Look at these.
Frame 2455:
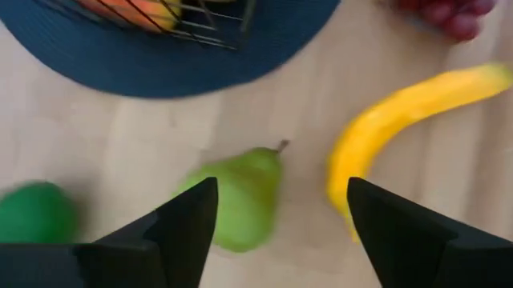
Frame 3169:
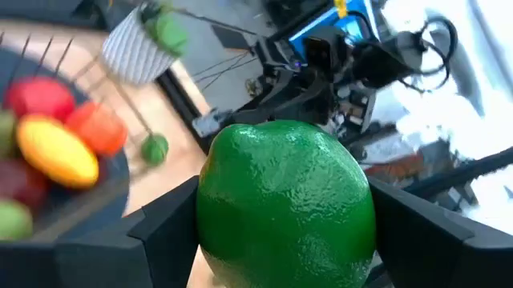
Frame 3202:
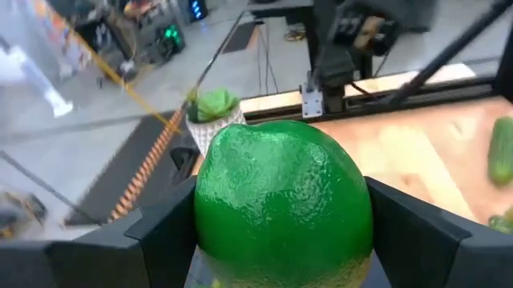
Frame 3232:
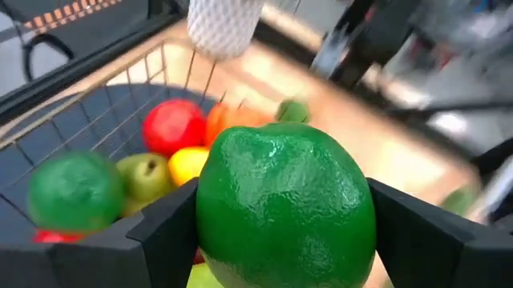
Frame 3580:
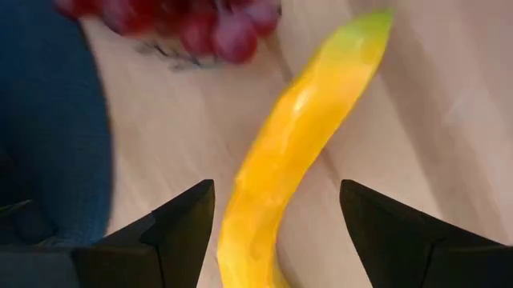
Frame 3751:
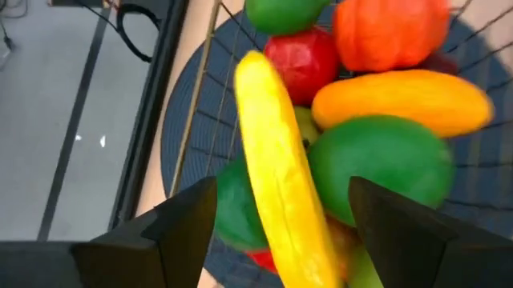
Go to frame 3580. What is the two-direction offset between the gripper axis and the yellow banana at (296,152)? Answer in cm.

0.7 centimeters right and 1.3 centimeters up.

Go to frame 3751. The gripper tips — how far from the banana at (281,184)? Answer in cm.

About 3.1 centimeters.

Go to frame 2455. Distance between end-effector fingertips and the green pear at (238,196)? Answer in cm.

The fingertips are 7.0 centimeters from the green pear at (238,196).

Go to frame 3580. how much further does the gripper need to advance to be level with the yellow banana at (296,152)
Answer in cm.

About 1.3 centimeters along the axis.

